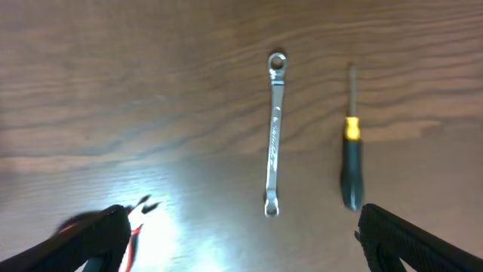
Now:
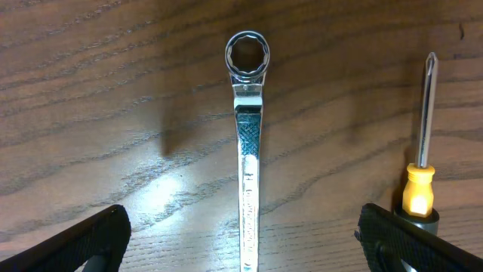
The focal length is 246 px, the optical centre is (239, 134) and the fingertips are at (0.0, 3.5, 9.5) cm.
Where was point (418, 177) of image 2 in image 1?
[350, 120]
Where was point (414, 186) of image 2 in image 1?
[349, 125]
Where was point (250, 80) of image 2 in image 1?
[278, 73]
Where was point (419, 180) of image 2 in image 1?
[351, 122]
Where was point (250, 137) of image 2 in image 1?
[278, 99]
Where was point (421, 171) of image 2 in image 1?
[351, 117]
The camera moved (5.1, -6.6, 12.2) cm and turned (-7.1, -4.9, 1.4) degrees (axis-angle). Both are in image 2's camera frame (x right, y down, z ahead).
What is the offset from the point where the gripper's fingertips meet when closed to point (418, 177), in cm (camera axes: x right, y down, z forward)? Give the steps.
In image 1: (350, 120)
Lens distortion: small
Corrected for the turn = (350, 120) rotated by (7.1, 4.9, -1.4) degrees = (378, 85)
Disparity in y = 85 - 177 = -92 px
Pixels from centre = 85 - 134 = -49 px
Depth = (focal length * move down - pixels from centre * move ahead) / disparity = (246 * (-6.6) - (-49) * 12.2) / (-92) = (-1623.6 - (-597.8)) / (-92) = -1025.8 / (-92) = 11.2 cm
Right of the camera = (x - centre x) * depth / focal length = (418 - 239) * 11.2 / 246 = 8.1 cm
Down from the camera = (y - centre y) * depth / focal length = (177 - 134) * 11.2 / 246 = 2.0 cm
Offset = (right, down, depth) - fingertips = (8.1, 2.0, 11.2) - (0.0, 3.5, 9.5) = (8.1, -1.5, 1.7) cm
Between the fingers? no
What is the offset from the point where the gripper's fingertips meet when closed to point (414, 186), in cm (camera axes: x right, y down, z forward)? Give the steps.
In image 1: (349, 125)
Lens distortion: small
Corrected for the turn = (349, 125) rotated by (7.1, 4.9, -1.4) degrees = (376, 90)
Disparity in y = 90 - 186 = -96 px
Pixels from centre = 90 - 134 = -44 px
Depth = (focal length * move down - pixels from centre * move ahead) / disparity = (246 * (-6.6) - (-44) * 12.2) / (-96) = (-1623.6 - (-536.8)) / (-96) = -1086.8 / (-96) = 11.3 cm
Right of the camera = (x - centre x) * depth / focal length = (414 - 239) * 11.3 / 246 = 8.0 cm
Down from the camera = (y - centre y) * depth / focal length = (186 - 134) * 11.3 / 246 = 2.4 cm
Offset = (right, down, depth) - fingertips = (8.0, 2.4, 11.3) - (0.0, 3.5, 9.5) = (8.0, -1.1, 1.8) cm
Between the fingers? no
